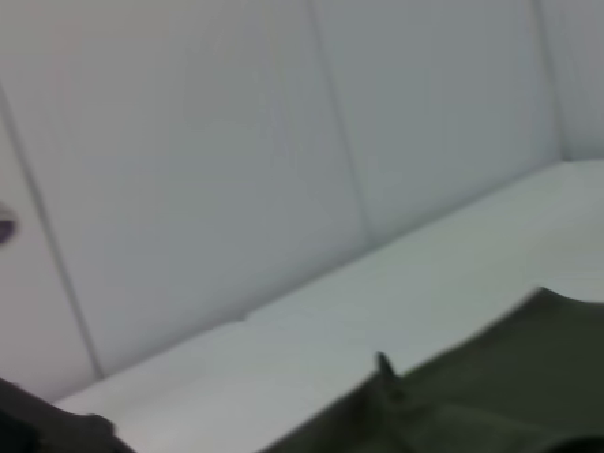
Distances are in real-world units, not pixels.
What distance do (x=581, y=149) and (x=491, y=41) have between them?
217mm

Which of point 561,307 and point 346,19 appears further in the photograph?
point 346,19

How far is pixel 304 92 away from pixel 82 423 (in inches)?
23.03

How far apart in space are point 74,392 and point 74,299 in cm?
9.6

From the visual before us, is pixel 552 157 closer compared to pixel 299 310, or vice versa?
pixel 299 310

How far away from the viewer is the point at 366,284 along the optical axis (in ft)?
3.047

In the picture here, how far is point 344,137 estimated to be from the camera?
1.055 metres

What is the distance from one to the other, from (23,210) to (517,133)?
0.715m

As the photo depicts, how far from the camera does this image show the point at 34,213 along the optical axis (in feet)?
2.786

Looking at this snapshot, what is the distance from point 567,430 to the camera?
49.5 cm

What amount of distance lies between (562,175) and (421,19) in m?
0.299

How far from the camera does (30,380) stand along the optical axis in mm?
851

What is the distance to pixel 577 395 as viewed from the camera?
0.534m

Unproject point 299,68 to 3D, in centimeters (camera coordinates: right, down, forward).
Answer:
(-0.3, -19.3, 101.6)

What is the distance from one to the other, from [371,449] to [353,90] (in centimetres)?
61.2

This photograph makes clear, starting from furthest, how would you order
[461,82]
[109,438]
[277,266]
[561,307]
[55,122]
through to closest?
[461,82], [277,266], [55,122], [561,307], [109,438]

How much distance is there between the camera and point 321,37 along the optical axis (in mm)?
1033

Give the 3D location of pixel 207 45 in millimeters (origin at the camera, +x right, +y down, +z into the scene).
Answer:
(-106, -205, 949)

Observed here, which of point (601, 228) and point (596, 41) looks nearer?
point (601, 228)

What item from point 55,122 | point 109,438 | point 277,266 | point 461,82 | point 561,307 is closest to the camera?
point 109,438

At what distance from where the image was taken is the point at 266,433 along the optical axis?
62.6 centimetres

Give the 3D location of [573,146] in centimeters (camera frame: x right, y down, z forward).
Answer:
(41.4, -12.2, 124.4)

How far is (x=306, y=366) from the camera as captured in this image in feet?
2.428
